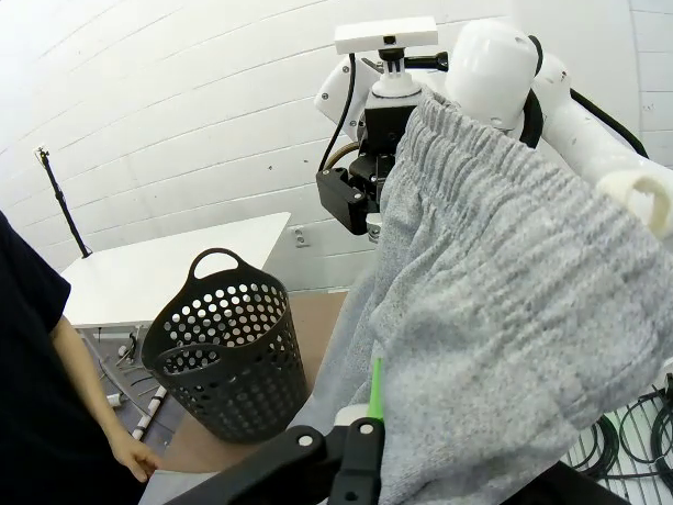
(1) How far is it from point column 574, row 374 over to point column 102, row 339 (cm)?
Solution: About 300.5 cm apart.
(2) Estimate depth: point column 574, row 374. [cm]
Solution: Its depth is about 6.8 cm.
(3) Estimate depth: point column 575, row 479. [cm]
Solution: About 6.7 cm.
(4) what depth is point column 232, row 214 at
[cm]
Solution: About 192.3 cm.
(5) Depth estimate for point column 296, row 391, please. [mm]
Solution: Maybe 590 mm.
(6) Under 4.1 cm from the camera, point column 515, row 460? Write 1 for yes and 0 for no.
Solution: 0
